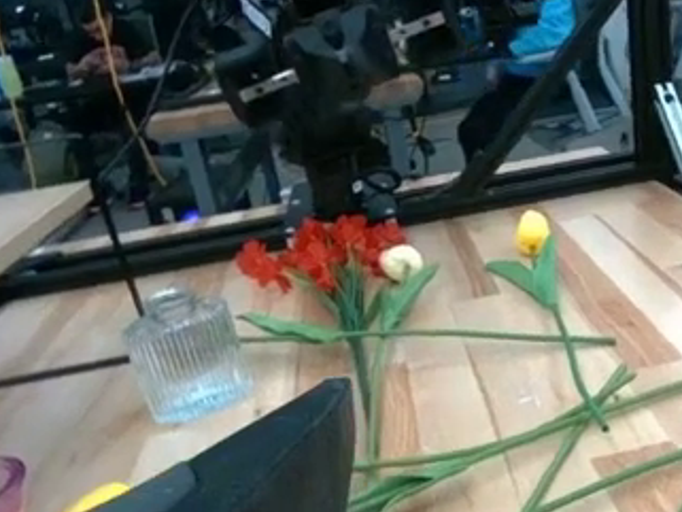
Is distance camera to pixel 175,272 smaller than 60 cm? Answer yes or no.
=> No.
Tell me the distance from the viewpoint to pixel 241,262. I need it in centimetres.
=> Approx. 70.1 cm.
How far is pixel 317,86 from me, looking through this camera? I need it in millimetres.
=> Approx. 549 mm.
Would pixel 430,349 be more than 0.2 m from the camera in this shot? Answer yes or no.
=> Yes.
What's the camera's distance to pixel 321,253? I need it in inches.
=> Approx. 25.8 in.
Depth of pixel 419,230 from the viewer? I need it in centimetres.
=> Approx. 71.0 cm.
